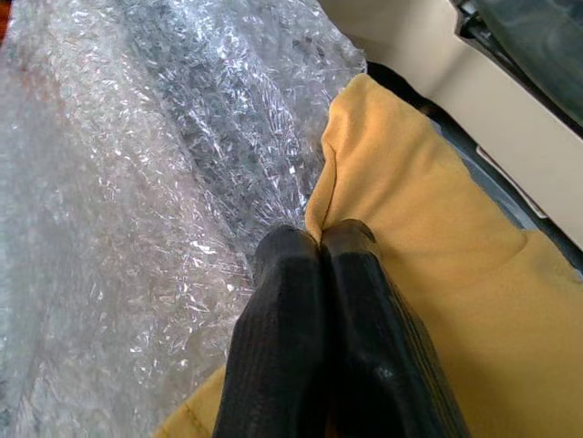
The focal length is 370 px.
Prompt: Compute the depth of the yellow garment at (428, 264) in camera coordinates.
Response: Around 10.0 cm.

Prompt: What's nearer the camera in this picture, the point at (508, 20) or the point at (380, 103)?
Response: The point at (380, 103).

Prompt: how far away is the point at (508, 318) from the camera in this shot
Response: Around 8.7 cm.

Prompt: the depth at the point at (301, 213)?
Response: Around 11.0 cm.

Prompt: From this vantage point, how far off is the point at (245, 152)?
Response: Around 11.3 cm.

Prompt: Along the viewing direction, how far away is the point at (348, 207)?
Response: Around 10.4 cm.

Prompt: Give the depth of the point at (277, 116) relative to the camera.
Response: Around 11.6 cm.

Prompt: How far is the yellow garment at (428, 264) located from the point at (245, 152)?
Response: Around 6.2 cm.

